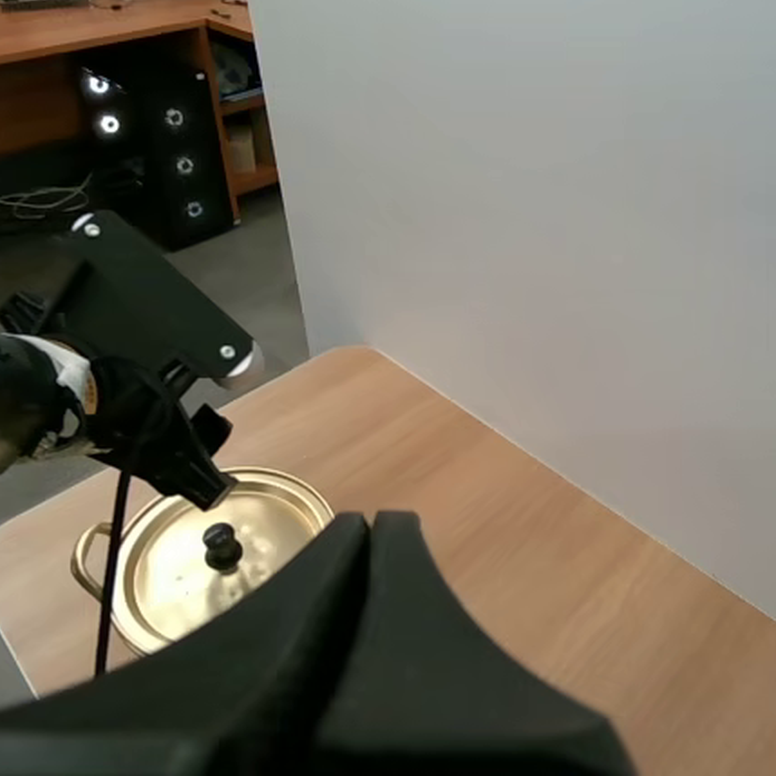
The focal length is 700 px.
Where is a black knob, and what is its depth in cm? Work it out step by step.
Pixel: (223, 550)
Endpoints: (210, 526), (232, 570)
Size in pixels = √((232 − 210)² + (570 − 526)²) = 49 px
Actual size ≈ 3.7 cm
Depth = focal length × actual size / size in pixels = 700 × 3.7 / 49 = 52.9 cm
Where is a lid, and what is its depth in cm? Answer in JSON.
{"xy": [190, 563], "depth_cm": 52.1}
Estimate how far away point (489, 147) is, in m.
0.554
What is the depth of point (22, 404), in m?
0.267
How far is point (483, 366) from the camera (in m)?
0.700
